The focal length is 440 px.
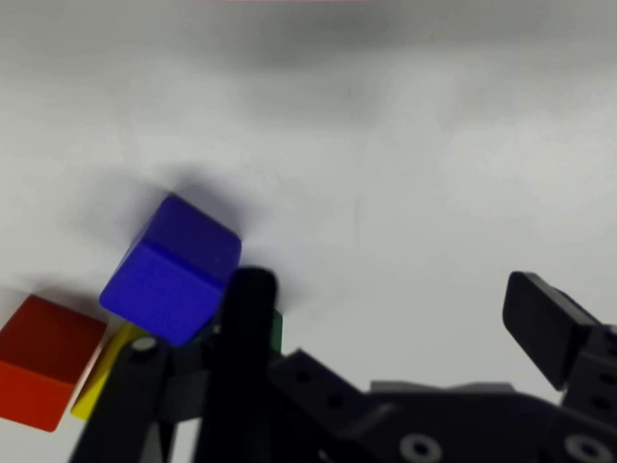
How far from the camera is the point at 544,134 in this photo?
230mm

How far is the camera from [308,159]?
23.2 cm

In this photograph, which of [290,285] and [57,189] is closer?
[57,189]

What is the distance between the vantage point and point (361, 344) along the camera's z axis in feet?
0.993

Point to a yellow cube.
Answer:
(103, 377)

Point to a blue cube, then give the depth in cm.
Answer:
(169, 277), 20.5 cm

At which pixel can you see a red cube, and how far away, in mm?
(35, 364), 240 mm

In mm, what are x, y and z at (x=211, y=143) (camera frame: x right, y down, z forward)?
(-50, -46, 225)

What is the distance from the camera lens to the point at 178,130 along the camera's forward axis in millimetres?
221

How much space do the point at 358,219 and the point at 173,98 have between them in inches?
4.62

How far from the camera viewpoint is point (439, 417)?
8.2 cm

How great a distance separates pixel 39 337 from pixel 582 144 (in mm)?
319

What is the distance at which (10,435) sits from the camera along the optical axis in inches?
13.55

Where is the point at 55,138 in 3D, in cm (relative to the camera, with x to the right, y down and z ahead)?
(-12.9, -4.7, 22.1)

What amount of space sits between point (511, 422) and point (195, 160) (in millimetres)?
192

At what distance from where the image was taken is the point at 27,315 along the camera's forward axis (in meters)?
0.260

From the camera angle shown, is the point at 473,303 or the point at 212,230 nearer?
the point at 212,230

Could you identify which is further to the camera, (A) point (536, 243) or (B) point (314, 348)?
(B) point (314, 348)

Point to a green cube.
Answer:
(277, 332)

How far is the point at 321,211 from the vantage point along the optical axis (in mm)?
248

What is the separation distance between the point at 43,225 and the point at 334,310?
181 millimetres
